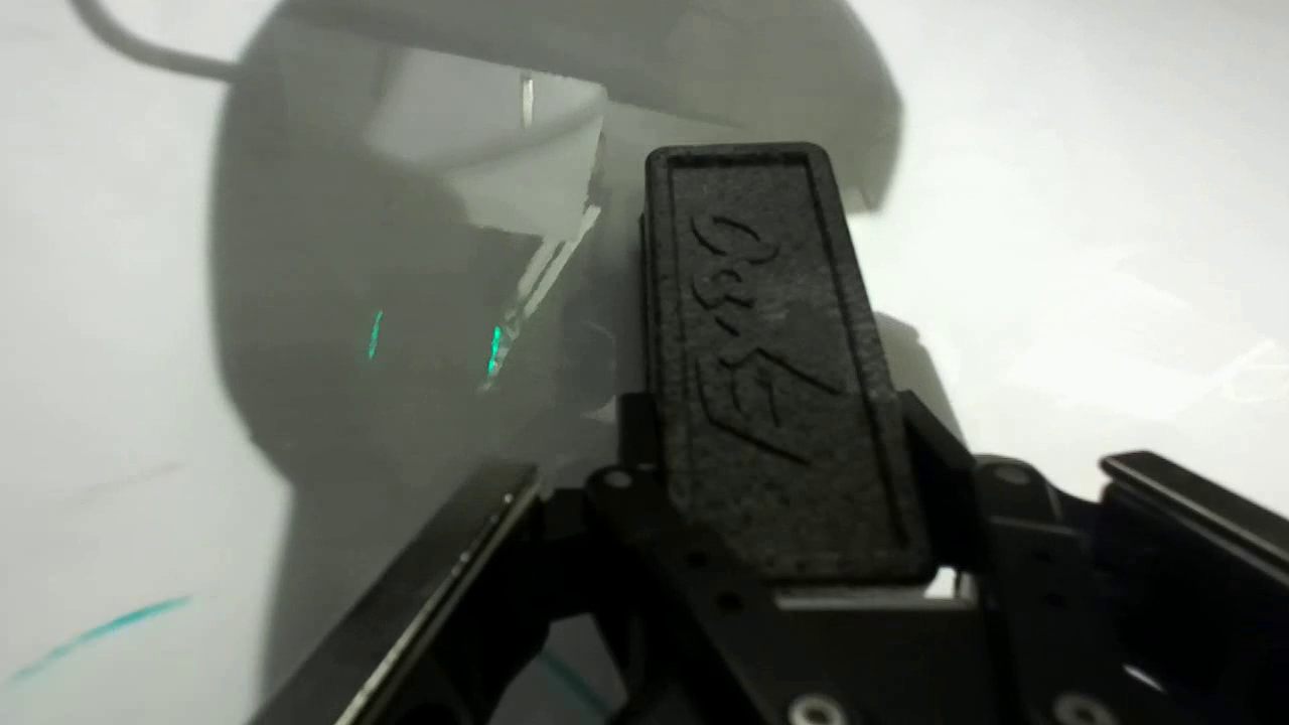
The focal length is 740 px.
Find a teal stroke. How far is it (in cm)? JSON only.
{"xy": [127, 620], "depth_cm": 14.6}
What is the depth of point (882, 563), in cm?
13.1
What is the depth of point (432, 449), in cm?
17.2
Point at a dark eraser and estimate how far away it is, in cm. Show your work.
Position in the image: (765, 282)
Endpoints: (657, 399), (881, 343)
Size in pixels = sqrt((881 - 657)^2 + (399 - 343)^2) = 231 px
Physical size ≈ 4.9 cm
Depth = focal length * physical size / size in pixels = 740 * 4.9 / 231 = 15.7 cm
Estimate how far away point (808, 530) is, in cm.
13.4
